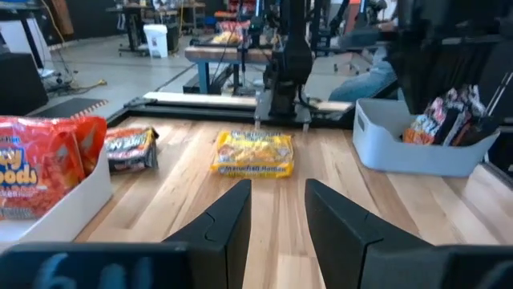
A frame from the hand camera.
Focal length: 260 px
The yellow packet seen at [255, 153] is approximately 0.125 metres in width.
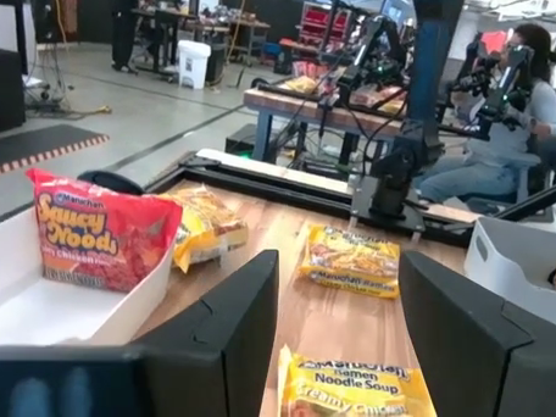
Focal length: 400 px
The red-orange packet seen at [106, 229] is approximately 0.125 metres in width.
